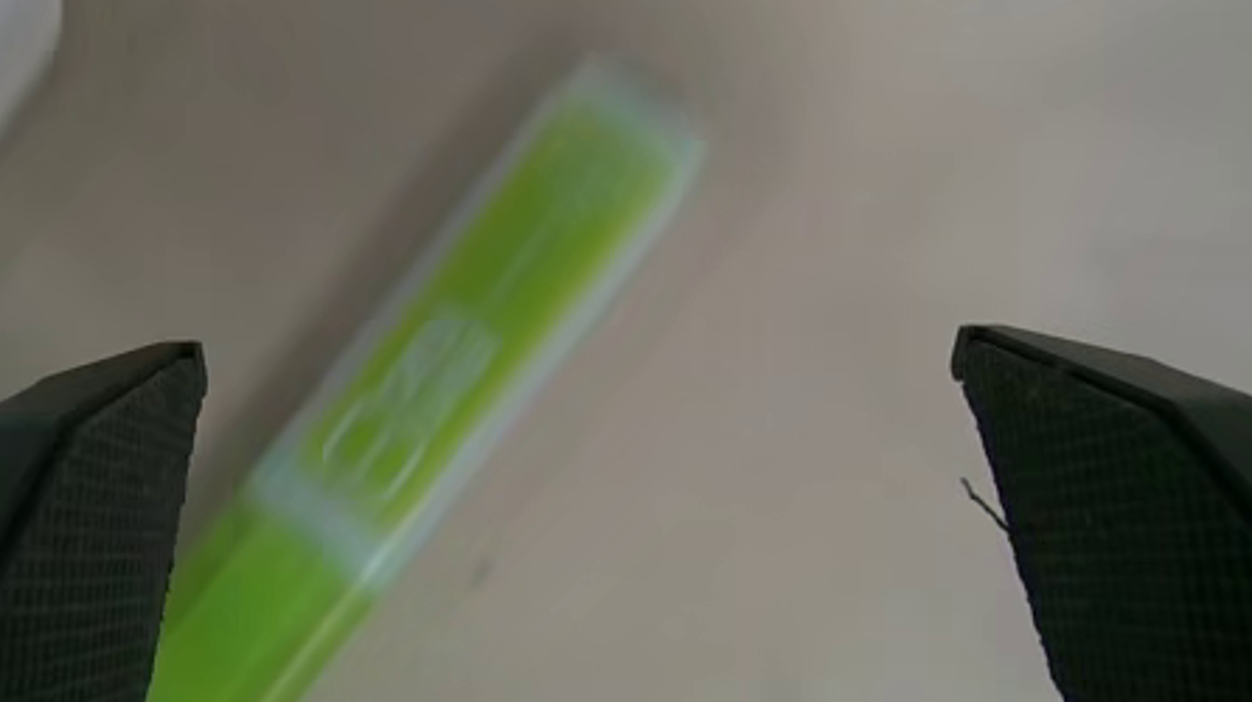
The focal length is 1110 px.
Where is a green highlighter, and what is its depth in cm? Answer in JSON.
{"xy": [374, 459], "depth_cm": 16.3}
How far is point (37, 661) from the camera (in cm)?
6.6
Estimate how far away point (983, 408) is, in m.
0.10
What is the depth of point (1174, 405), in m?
0.07
